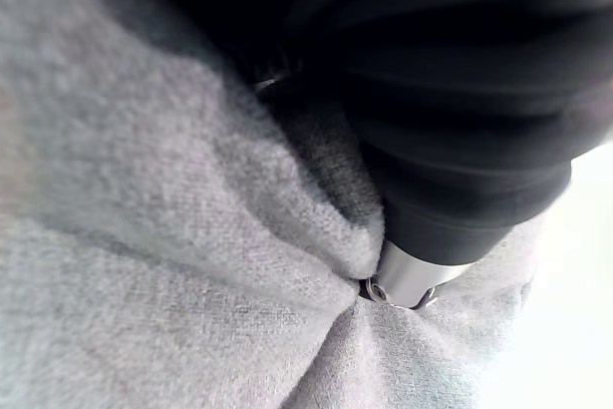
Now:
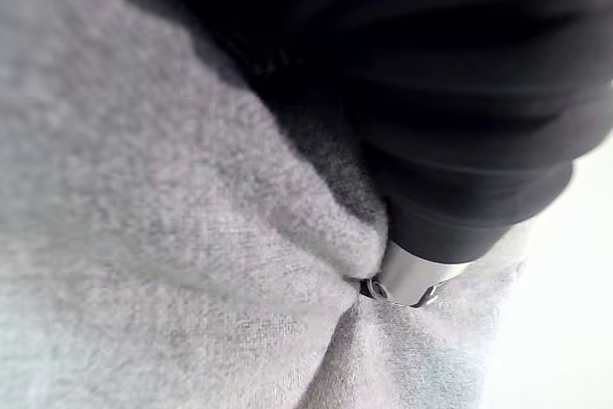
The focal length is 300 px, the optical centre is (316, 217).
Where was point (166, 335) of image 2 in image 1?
moved
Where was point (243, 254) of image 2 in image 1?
moved
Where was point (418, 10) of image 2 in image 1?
on the gripper
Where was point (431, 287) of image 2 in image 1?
on the gripper
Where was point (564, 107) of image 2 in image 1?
on the gripper
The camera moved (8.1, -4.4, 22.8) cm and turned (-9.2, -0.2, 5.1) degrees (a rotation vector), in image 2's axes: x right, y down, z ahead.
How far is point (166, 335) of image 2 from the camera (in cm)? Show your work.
Match in image 1: it moved, so can't triangulate
Depth by eye ≈ 6.0 cm
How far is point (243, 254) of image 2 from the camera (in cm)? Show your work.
Match in image 1: it moved, so can't triangulate
Depth by eye ≈ 6.1 cm
